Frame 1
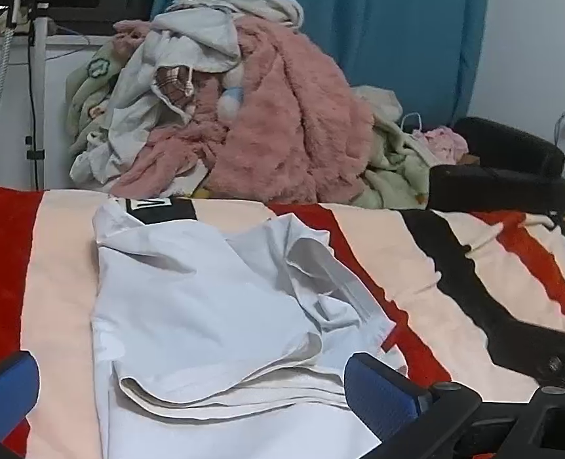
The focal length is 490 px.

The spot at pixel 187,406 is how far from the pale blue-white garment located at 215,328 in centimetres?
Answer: Just about 9.3 centimetres.
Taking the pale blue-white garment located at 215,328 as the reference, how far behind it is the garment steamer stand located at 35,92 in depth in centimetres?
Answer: Roughly 75.9 centimetres.
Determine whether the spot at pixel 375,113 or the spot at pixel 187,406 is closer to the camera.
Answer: I'd say the spot at pixel 187,406.
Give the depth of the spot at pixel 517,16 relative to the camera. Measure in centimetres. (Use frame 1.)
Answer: It's roughly 176.6 centimetres from the lens.
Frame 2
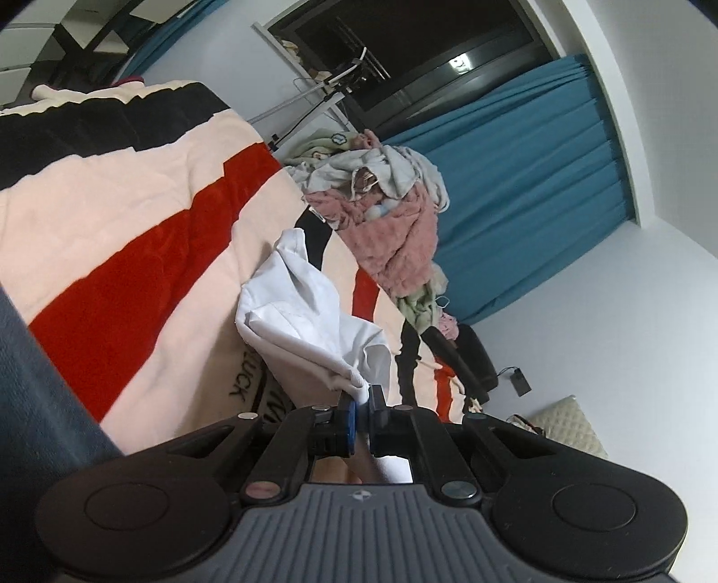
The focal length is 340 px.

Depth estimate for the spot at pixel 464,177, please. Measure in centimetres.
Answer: The camera is 176.1 centimetres from the spot at pixel 464,177.
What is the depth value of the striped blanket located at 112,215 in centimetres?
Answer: It's about 24.4 centimetres away.
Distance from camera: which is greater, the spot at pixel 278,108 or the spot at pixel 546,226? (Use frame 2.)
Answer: Farther: the spot at pixel 546,226
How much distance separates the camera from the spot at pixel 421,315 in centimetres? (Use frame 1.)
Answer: Roughly 53.2 centimetres from the viewpoint.
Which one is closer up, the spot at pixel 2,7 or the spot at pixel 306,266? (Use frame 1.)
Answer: The spot at pixel 306,266, by the look of it.
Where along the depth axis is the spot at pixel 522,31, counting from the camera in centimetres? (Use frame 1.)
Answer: Close to 175.9 centimetres.
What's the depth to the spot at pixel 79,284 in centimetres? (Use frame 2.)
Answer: Depth: 18.8 centimetres.
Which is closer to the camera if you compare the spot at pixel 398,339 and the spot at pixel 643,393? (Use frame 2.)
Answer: The spot at pixel 398,339 is the nearer one.
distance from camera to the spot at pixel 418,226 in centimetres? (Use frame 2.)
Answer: Around 137.7 centimetres.
